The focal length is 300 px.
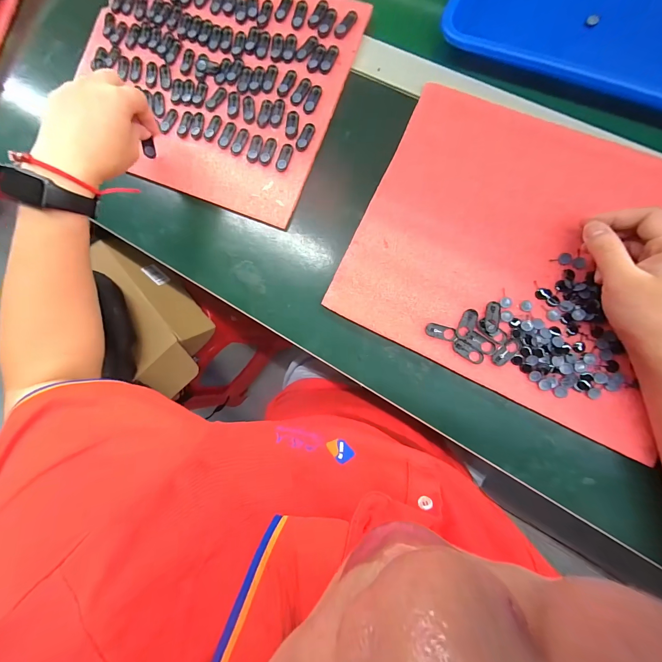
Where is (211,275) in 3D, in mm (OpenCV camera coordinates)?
(-141, -66, 360)

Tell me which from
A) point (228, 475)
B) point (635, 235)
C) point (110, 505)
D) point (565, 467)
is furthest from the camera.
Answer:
point (565, 467)

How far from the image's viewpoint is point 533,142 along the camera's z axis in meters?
0.32

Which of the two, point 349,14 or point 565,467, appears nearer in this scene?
point 565,467

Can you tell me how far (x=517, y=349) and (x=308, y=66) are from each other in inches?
15.11

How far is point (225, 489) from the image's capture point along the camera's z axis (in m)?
0.20

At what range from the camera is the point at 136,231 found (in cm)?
38.1

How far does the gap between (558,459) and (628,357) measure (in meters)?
0.11

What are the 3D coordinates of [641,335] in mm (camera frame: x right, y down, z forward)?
(244, 3, 239)

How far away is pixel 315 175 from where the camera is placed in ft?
1.16

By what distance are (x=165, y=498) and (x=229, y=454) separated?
5.4 centimetres

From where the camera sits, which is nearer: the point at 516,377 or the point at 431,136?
the point at 516,377

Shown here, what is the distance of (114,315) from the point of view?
1.770 feet

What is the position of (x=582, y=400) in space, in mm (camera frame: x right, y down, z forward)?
(238, 66, 289)

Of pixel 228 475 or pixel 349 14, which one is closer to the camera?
pixel 228 475

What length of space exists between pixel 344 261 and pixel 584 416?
0.28 m

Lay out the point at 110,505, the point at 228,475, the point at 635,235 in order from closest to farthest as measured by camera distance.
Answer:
the point at 110,505, the point at 228,475, the point at 635,235

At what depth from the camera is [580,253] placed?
29.4cm

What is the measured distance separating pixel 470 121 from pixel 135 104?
0.34 meters

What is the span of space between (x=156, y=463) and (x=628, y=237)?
0.42m

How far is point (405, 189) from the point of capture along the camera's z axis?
0.33m

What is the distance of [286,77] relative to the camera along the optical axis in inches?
13.78

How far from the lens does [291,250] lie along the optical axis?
347mm
